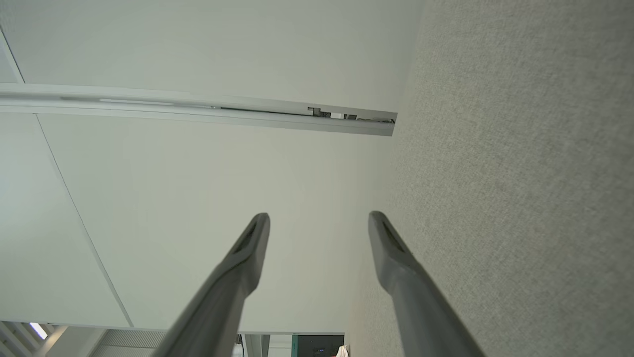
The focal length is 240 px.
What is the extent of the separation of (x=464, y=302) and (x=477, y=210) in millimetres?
73

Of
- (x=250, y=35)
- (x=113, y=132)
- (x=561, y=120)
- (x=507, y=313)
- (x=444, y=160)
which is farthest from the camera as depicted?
(x=113, y=132)

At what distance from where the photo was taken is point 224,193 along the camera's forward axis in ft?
2.548

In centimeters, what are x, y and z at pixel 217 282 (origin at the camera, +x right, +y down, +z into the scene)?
(-3.0, 2.5, 7.3)

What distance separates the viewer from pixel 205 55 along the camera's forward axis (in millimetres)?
600

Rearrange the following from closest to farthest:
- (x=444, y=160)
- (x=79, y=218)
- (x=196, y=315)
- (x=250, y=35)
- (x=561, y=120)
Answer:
1. (x=196, y=315)
2. (x=561, y=120)
3. (x=444, y=160)
4. (x=250, y=35)
5. (x=79, y=218)

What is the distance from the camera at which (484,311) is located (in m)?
0.169

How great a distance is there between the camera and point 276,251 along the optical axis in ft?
2.904

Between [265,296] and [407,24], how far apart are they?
1003 millimetres

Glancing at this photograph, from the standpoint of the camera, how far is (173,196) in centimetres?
77.8

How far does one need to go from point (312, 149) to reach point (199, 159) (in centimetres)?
33.4

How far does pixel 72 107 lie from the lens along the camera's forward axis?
648 mm

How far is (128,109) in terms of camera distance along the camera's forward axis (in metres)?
0.658

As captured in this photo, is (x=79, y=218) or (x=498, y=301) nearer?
(x=498, y=301)

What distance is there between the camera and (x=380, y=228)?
0.097m

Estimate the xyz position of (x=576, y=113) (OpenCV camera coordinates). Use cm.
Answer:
(13.0, -4.3, 11.8)

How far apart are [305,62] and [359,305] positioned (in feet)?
1.921

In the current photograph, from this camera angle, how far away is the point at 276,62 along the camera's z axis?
1.993ft

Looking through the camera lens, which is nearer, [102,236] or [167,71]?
[167,71]

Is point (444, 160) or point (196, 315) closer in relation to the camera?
point (196, 315)

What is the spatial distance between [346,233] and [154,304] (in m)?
0.845

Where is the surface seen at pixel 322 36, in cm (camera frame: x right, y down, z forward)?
(1.1, -38.5, 58.1)

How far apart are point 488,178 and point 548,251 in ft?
0.204
